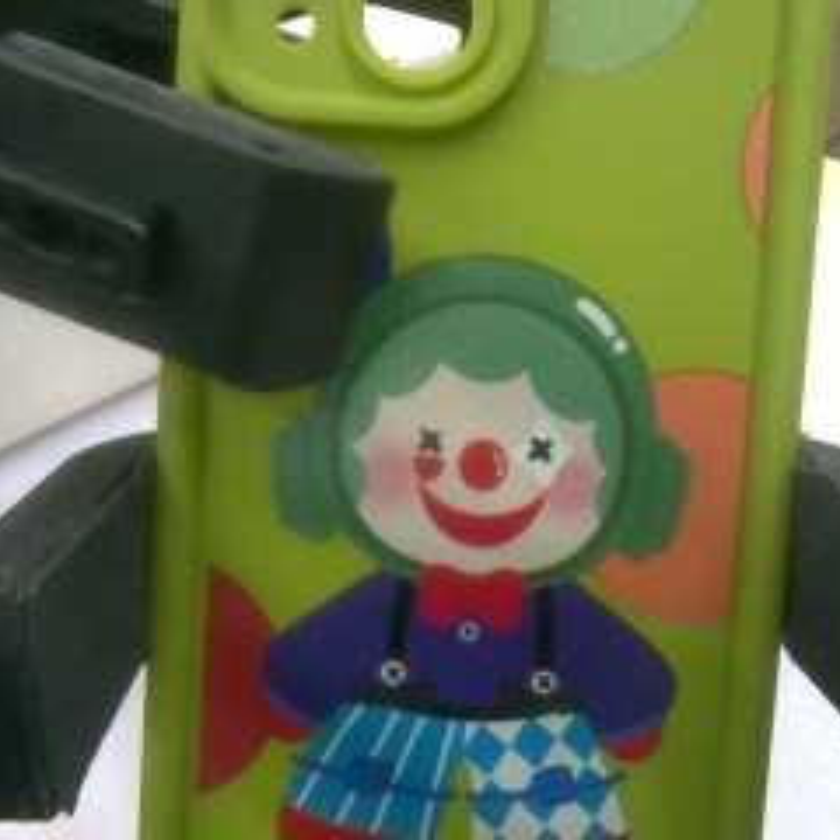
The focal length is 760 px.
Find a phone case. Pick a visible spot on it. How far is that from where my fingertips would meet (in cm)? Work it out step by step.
Where the fingertips would meet: at (454, 464), depth ≈ 11.2 cm
Phone case: at (474, 526), depth ≈ 8.2 cm
Ahead = object depth - fingertip depth = 8.2 - 11.2 = -3.0 cm
Right of the fingertips ≈ 0.0 cm
Down from the fingertips ≈ 0.5 cm
Straight-line distance = sqrt(ahead^2 + right^2 + down^2) = sqrt((-3.0)^2 + 0.0^2 + 0.5^2) = 3.0 cm
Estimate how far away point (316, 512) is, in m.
0.082
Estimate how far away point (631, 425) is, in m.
0.081
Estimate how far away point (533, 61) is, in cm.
7.9
